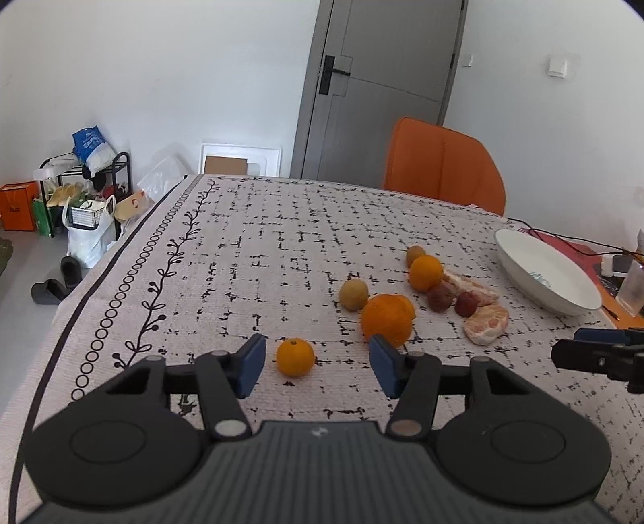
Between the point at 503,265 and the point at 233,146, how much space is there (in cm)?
158.5

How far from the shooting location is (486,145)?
50.04 inches

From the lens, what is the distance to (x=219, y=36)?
120.3 centimetres

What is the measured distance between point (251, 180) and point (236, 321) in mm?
341

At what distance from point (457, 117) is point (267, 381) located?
1838 millimetres

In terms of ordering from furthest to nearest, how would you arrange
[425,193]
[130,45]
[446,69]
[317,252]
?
1. [446,69]
2. [130,45]
3. [425,193]
4. [317,252]

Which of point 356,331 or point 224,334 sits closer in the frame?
point 224,334

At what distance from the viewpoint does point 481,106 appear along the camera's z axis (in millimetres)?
1262

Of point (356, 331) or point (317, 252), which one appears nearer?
point (356, 331)

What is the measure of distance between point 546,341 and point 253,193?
1.474 ft

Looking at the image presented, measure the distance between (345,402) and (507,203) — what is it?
1353mm

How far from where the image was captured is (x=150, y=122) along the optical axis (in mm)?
1401

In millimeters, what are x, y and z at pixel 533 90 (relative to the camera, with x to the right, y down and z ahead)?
(947, -789, 895)

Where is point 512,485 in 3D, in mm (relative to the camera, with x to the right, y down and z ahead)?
(36, 40, 36)

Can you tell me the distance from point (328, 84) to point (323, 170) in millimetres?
526

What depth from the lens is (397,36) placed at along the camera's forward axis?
131.0cm

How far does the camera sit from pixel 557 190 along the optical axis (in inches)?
34.08

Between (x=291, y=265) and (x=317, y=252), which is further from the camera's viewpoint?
(x=317, y=252)

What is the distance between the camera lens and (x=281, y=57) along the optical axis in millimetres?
1335

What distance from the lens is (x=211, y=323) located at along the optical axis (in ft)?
0.698

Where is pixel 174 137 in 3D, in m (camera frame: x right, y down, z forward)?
(-0.852, -0.769, 1.486)

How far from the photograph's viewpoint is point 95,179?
1.358m

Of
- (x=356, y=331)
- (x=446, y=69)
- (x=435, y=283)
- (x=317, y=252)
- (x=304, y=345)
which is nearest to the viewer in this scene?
(x=304, y=345)
